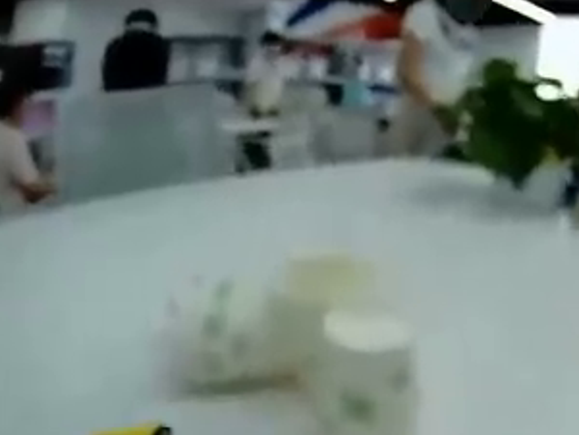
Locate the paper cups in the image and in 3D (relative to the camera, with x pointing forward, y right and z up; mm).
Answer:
(296, 339), at (262, 3, -79)

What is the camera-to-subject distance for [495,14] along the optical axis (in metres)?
5.261

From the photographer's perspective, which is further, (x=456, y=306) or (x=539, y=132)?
(x=539, y=132)

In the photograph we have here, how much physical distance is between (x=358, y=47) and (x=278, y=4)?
1287mm

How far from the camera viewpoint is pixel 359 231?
62.6cm

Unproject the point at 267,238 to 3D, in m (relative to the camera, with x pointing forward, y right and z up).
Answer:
(0.610, -0.033, -0.031)

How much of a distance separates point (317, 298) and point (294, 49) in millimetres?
5232

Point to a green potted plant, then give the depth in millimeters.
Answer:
[547, 136], 629 millimeters

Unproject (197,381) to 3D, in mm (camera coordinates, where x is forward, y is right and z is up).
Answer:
(284, -73, -118)

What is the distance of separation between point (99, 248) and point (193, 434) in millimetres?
446

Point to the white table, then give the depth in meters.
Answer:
(547,416), 0.218 meters

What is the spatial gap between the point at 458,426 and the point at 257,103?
432.3cm

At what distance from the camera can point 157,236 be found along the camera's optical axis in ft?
2.117

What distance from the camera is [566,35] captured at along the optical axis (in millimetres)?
4420

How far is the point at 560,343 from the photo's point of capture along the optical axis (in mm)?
298

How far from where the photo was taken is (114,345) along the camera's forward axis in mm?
350

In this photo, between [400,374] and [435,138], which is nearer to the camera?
[400,374]

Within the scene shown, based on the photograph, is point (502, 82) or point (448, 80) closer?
point (502, 82)

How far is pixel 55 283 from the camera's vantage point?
1.594 feet

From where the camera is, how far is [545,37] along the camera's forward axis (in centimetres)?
472.1
